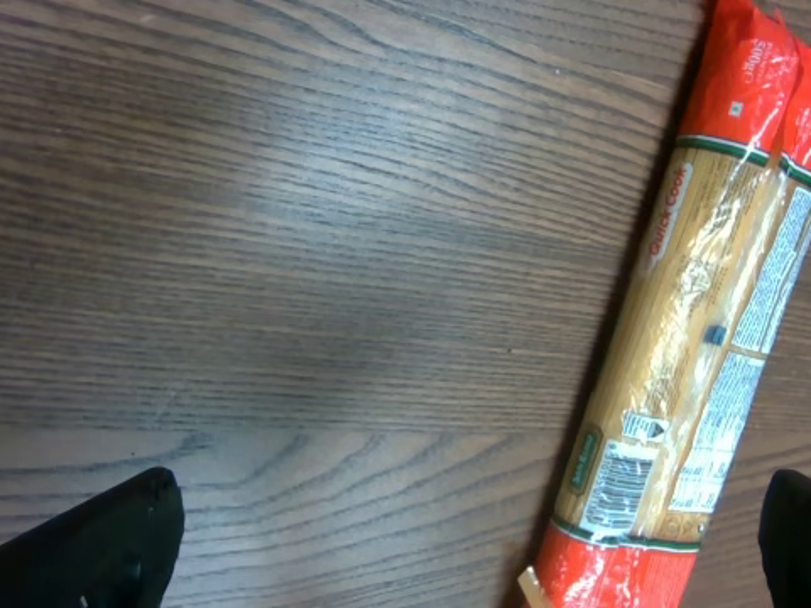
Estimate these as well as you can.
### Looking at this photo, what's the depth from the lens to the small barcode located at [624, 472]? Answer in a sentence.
Looking through the camera, the small barcode located at [624, 472] is about 9.6 inches away.

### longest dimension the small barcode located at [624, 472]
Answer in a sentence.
The span of the small barcode located at [624, 472] along its longest direction is 1.6 inches.

